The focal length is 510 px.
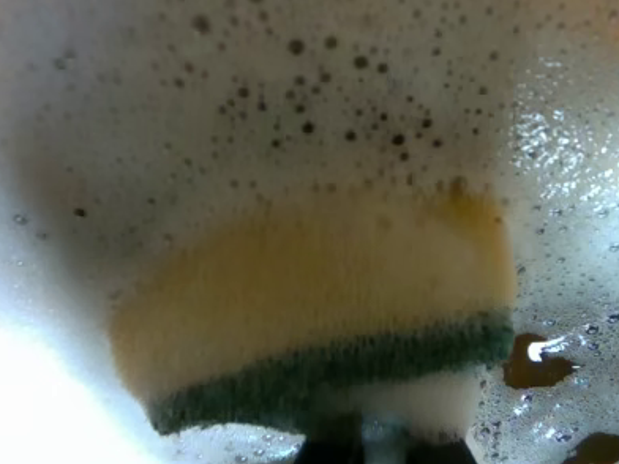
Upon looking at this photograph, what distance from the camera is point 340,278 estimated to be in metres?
0.070

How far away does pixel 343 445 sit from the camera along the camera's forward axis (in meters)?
0.068

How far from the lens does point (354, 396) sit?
0.077 m

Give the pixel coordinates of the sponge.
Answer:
[310, 302]

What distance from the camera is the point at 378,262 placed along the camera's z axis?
0.225ft

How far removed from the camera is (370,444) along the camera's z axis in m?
0.070
